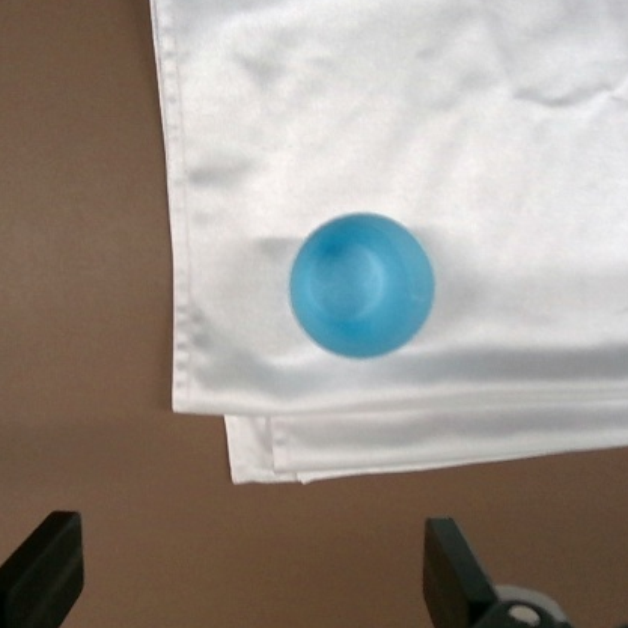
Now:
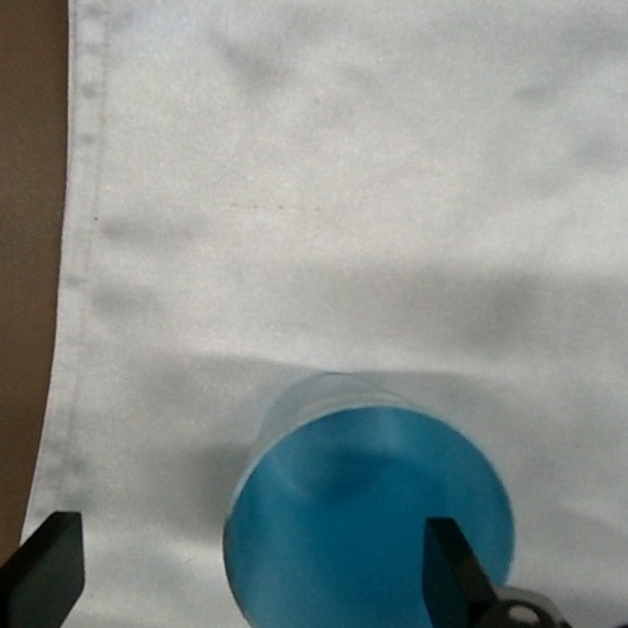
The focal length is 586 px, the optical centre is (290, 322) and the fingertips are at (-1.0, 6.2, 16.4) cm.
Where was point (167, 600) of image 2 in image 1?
[261, 385]
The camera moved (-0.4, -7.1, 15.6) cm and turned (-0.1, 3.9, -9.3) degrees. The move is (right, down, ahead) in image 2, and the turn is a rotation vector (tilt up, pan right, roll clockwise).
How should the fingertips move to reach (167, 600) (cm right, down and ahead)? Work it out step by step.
Same point in image 1: (261, 385)
Lens distortion: small
With the camera's turn undone = (261, 385) rotated by (0.1, -3.9, 9.3) degrees = (211, 376)
Parallax in y = 376 - 600 = -224 px
Pixels from centre = 376 - 322 = 54 px
Depth = (focal length * move down - pixels from centre * move ahead) / parallax = (586 * (-7.1) - 54 * 15.6) / (-224) = (-4160.6 - 842.4) / (-224) = -5003 / (-224) = 22.3 cm
Right of the camera = (x - centre x) * depth / focal length = (167 - 290) * 22.3 / 586 = -4.7 cm
Down from the camera = (y - centre y) * depth / focal length = (600 - 322) * 22.3 / 586 = 10.6 cm
From the fingertips = (right, down, depth) - fingertips = (-4.7, 10.6, 22.3) - (-1.0, 6.2, 16.4) = (-3.7, 4.4, 5.9) cm
Between the fingers? no
